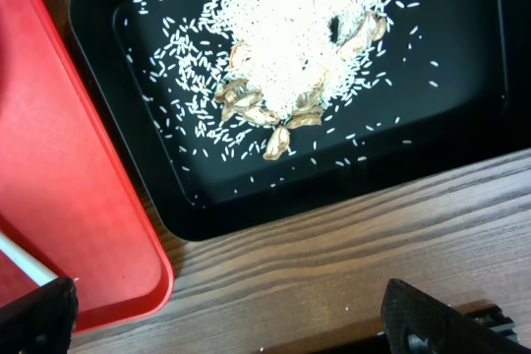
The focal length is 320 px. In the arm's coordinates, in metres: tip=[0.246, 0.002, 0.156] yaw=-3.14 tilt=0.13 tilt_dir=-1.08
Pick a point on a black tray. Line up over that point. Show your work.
Black tray: at (473, 119)
Spot straight below the gripper: (243, 156)
Error right in the picture: about 0.164 m
Error up in the picture: about 0.032 m
Picture right, in the arm's axes = (cos(yaw), sin(yaw)) = (cos(-3.14), sin(-3.14)) = (-1.000, -0.002)
Picture up, in the arm's axes = (-sin(yaw), cos(yaw)) = (0.002, -1.000)
Move = error right * picture right + error up * picture up = 0.164 * (-1.000, -0.002) + 0.032 * (0.002, -1.000) = (-0.164, -0.032) m
Goal = tip + move = (0.246, 0.002) + (-0.164, -0.032) = (0.082, -0.030) m
Length of the move = sqrt((-0.164)^2 + (-0.032)^2) = 0.167 m
Lined up to begin with (within 0.02 m)? 0.167 >= 0.02, so no
